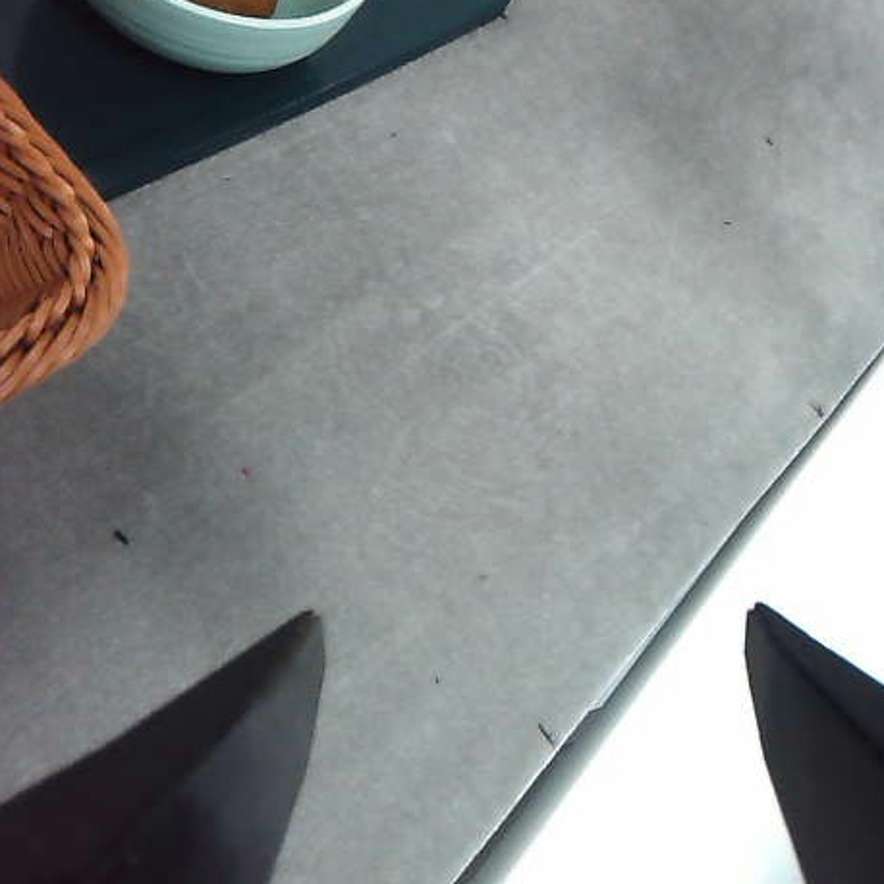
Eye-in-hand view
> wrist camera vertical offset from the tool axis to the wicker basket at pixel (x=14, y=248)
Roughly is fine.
0.03 m up.
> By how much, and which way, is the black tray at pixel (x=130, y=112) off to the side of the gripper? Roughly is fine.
0.15 m left.
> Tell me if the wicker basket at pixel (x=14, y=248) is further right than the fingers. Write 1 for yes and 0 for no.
0
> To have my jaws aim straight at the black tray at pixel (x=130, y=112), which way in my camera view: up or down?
Up.
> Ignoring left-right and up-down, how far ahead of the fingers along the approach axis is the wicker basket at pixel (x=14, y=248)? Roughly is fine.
0.14 m.
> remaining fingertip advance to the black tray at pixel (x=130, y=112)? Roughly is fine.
0.23 m.
